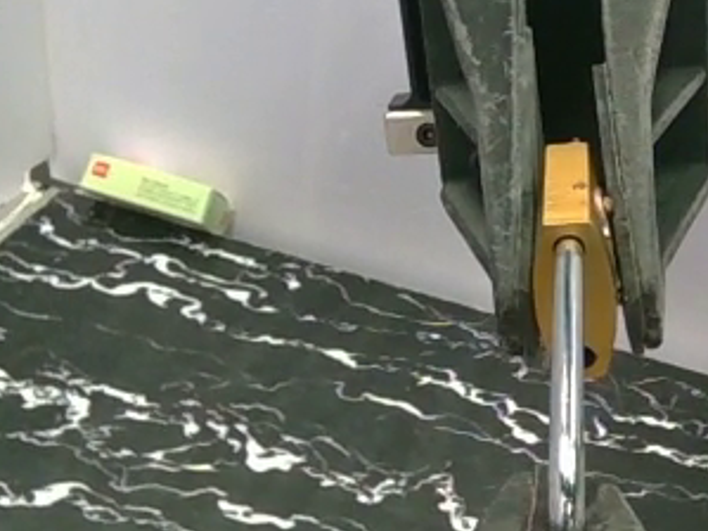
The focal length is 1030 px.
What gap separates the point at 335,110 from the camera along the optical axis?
0.895m

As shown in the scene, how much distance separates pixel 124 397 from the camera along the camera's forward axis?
2.574 ft

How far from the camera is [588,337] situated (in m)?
0.158

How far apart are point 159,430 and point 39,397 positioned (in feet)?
0.287

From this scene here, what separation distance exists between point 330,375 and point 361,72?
248 millimetres

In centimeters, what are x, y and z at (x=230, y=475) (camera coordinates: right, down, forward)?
(-8.2, 14.5, 73.0)

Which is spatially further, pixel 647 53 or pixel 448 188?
pixel 448 188

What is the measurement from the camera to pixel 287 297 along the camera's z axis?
896 mm

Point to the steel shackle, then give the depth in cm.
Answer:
(567,423), 13.7 cm

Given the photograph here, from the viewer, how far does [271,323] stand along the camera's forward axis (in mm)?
867

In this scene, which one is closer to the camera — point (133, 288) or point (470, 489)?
point (470, 489)

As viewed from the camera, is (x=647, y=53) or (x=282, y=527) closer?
(x=647, y=53)

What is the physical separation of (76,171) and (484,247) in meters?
0.877

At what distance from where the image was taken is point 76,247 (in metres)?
0.927

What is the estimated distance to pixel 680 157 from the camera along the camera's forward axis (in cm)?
20.9

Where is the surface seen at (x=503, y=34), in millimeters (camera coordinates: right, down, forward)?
(27, -40, 184)

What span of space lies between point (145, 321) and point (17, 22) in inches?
10.67

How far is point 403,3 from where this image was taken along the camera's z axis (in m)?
0.232
